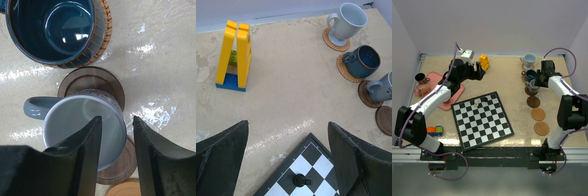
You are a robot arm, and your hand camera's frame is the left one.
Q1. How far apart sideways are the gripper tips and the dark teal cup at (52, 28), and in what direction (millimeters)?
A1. Left 76 mm.

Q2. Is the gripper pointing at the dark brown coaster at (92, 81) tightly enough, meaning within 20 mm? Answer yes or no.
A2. No.

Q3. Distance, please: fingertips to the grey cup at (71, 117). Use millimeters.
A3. 55 mm.

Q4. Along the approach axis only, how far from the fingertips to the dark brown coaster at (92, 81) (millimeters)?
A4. 70 mm.

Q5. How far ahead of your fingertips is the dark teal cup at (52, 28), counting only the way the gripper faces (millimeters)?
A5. 101 mm.

